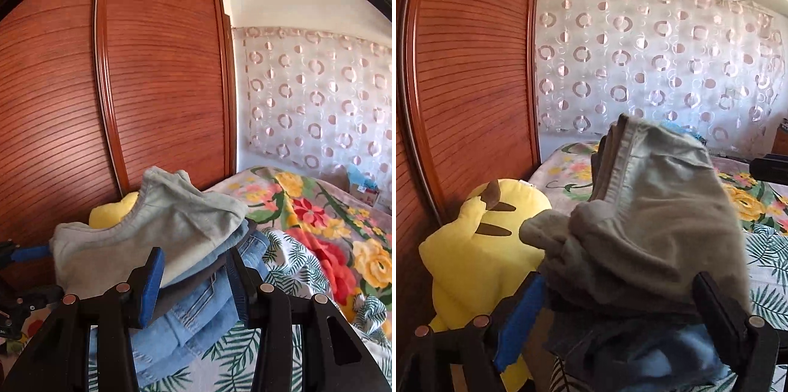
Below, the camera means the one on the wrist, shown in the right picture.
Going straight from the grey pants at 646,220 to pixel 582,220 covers 2.0 inches.
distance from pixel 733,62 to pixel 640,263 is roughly 82.8 inches
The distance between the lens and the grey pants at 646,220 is 5.8 inches.
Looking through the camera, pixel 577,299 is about 5.4 inches away.
